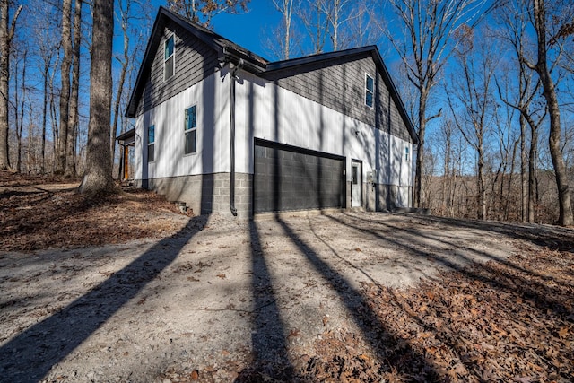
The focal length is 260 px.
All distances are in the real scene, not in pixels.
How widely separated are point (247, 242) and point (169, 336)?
301cm

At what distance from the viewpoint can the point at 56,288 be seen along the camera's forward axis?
2.82m

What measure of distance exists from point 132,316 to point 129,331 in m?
0.25

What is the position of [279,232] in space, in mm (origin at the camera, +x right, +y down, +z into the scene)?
(-177, 959, 6086)

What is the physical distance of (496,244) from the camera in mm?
5484

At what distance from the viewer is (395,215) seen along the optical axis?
35.0 ft

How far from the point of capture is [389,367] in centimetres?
177

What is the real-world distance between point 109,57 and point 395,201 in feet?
45.6

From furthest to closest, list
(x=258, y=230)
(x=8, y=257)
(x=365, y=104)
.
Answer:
(x=365, y=104) → (x=258, y=230) → (x=8, y=257)

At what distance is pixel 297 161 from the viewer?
889cm

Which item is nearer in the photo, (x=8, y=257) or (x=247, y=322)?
(x=247, y=322)

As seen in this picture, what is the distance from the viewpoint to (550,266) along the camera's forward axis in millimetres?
4172

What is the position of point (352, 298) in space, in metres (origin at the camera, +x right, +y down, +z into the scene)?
(0.67, 1.11, 2.71)

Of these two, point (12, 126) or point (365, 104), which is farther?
point (12, 126)

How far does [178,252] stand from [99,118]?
17.4 ft

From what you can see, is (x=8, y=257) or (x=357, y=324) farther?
(x=8, y=257)

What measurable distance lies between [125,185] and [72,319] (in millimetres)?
12568

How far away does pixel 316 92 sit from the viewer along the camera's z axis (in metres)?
9.55

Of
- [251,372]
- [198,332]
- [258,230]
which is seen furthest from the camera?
[258,230]

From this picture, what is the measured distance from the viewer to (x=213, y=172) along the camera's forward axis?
24.1 feet

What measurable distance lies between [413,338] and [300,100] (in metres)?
8.13

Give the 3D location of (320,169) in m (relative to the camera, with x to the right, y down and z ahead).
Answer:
(1.26, -0.84, 9.80)

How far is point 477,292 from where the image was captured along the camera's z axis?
3025 mm
